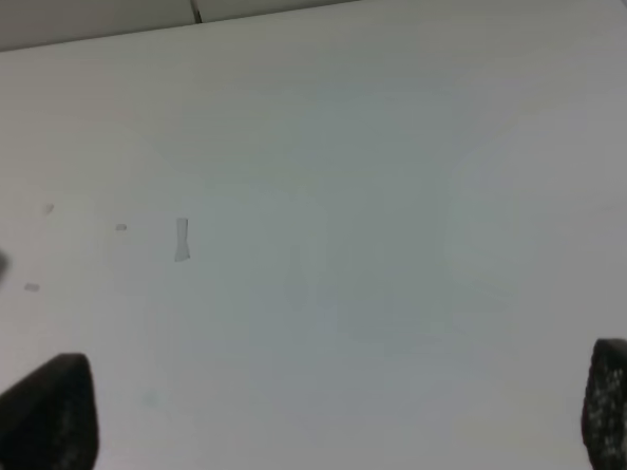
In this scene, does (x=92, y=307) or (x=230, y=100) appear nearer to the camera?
(x=92, y=307)

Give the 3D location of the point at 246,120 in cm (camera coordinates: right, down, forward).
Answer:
(-5.8, -9.9, 55.6)

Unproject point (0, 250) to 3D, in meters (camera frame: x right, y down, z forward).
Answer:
(-0.235, 0.012, 0.490)

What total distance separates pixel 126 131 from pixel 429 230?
28.1 cm

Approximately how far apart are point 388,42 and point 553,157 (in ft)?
0.66

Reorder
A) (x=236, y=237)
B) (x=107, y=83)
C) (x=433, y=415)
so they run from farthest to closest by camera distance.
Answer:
(x=107, y=83)
(x=236, y=237)
(x=433, y=415)

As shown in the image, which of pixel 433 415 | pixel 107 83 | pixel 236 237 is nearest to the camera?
pixel 433 415

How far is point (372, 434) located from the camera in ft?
1.22

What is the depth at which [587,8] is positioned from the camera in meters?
0.61

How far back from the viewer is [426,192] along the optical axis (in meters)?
0.48

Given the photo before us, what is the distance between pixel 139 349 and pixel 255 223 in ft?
0.40

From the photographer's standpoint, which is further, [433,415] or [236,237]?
[236,237]

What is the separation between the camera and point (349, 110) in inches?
21.73

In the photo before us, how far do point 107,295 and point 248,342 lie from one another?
112 millimetres

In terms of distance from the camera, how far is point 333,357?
406 millimetres

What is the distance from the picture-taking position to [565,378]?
1.251 feet

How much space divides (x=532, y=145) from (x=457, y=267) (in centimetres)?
13.5

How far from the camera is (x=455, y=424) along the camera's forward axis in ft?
1.22

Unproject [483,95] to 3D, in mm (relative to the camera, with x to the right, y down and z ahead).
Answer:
(145, -118, 546)

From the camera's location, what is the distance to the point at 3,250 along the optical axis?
49.0cm

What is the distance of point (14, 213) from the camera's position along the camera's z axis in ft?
1.68

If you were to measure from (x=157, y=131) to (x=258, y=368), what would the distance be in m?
0.25
